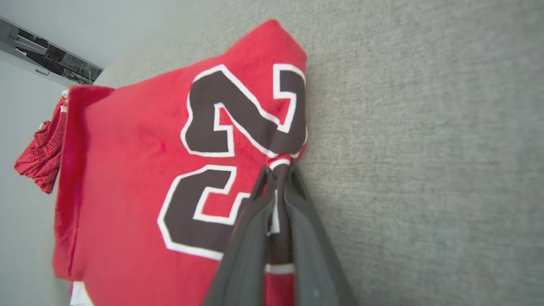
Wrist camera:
<question>Which of point (107,139) or the jersey at (140,178) is the shorter distance from the camera?</question>
<answer>the jersey at (140,178)</answer>
<question>I want to know how far point (413,114) is from the camera.</question>
<answer>~0.082 meters</answer>
<question>Hey, which is nearer the camera, point (188,123) or point (409,244)?</question>
<answer>point (409,244)</answer>
<question>What is the true 3D distance from the jersey at (140,178) to point (480,75)?</question>
<answer>~0.180 meters</answer>
